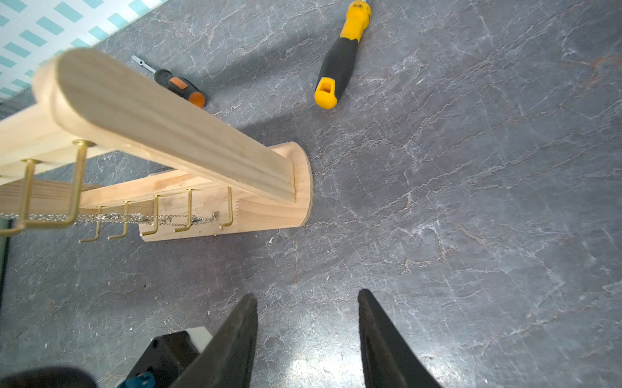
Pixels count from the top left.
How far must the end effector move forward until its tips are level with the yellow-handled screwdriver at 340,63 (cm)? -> Around 19.6 centimetres forward.
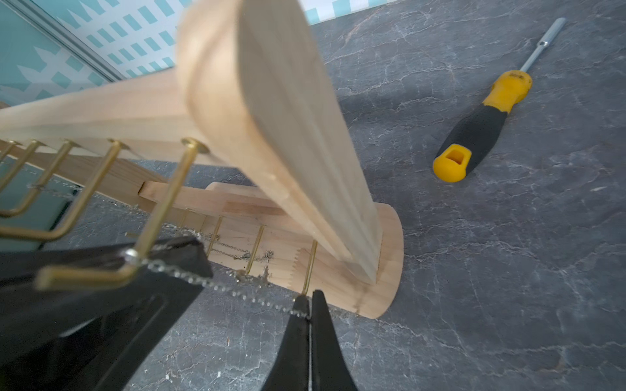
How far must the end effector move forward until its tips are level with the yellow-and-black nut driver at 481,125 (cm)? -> Around 12.1 centimetres forward.
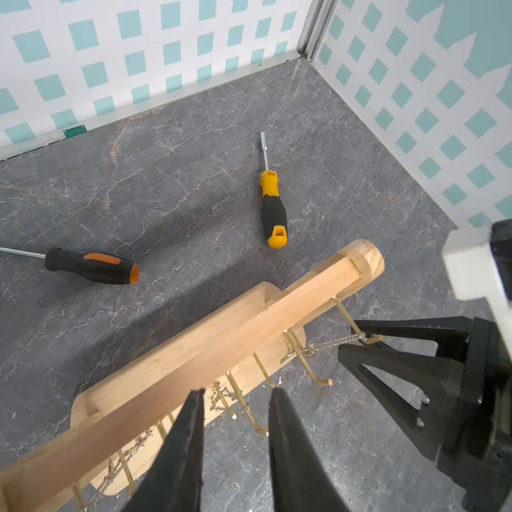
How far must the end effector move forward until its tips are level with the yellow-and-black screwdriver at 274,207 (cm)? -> Around 30.3 centimetres forward.
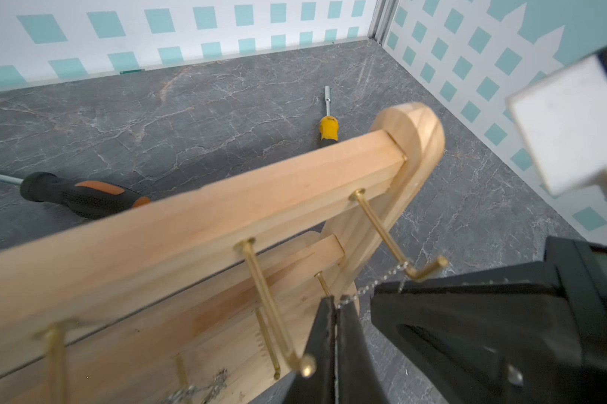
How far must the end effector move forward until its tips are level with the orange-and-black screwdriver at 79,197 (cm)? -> Around 11.5 centimetres forward.
